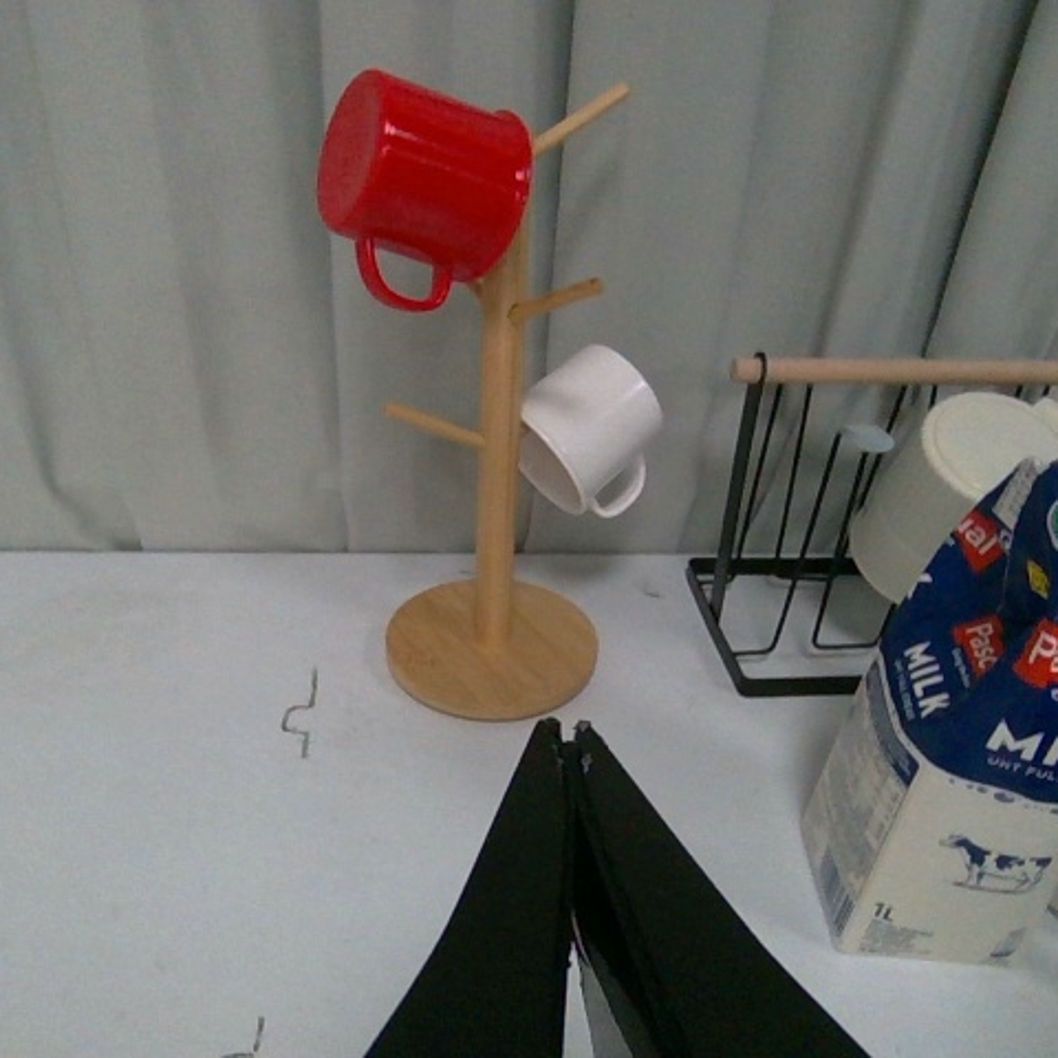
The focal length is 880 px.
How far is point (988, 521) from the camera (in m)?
0.33
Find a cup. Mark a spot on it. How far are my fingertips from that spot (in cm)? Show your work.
Where the fingertips would meet: at (544, 727), depth: about 10.2 cm
Cup: at (591, 417), depth: about 45.7 cm
Forward = object depth - fingertip depth = 45.7 - 10.2 = 35.5 cm
Right of the fingertips: about 5.6 cm
Down from the fingertips: about -8.6 cm
Straight-line distance = sqrt(forward^2 + right^2 + down^2) = sqrt(35.5^2 + 5.6^2 + (-8.6)^2) = 37.0 cm
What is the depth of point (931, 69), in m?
0.44
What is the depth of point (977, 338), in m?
0.52
